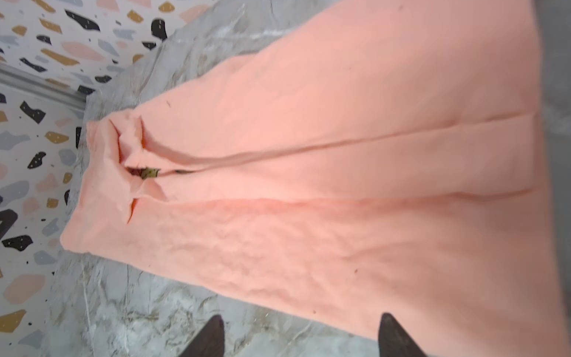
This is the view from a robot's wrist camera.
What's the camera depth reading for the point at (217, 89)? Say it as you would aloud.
Twenty-eight centimetres.

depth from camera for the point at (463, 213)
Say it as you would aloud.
Thirteen centimetres.

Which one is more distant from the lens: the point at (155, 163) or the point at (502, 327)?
The point at (155, 163).

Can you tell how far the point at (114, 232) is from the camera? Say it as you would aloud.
Thirty-nine centimetres.

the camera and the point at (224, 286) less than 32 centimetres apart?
Yes.

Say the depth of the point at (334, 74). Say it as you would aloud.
Twenty centimetres.

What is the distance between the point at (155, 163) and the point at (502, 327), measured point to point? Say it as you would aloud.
Thirty-seven centimetres.

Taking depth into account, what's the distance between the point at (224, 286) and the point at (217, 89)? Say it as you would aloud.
Nineteen centimetres.

